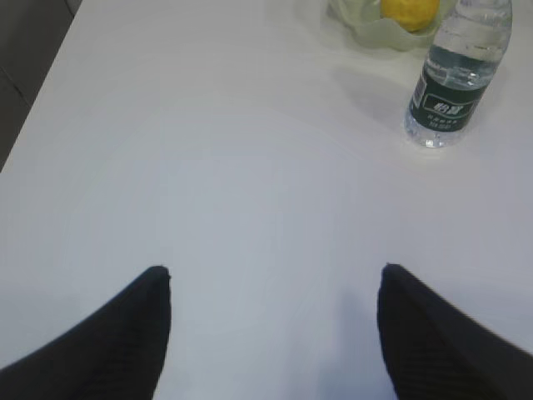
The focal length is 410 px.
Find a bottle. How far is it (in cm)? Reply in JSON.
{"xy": [470, 42], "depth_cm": 32.2}
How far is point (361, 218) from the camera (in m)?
0.373
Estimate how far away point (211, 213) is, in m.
0.380
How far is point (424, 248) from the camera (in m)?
0.355
